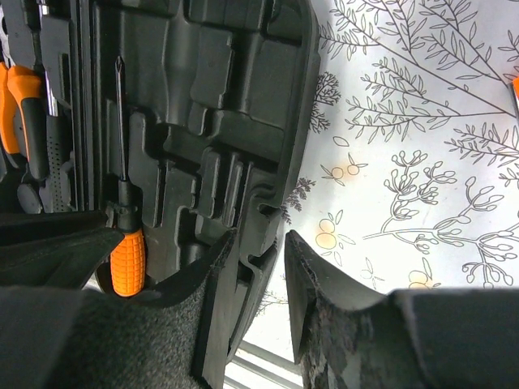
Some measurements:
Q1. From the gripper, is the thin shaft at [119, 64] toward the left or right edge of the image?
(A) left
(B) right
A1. A

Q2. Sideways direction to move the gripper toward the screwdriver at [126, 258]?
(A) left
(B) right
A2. A

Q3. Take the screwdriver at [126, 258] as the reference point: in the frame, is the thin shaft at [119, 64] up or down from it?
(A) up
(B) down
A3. A

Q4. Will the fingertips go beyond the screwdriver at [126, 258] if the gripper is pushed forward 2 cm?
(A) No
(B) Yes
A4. A

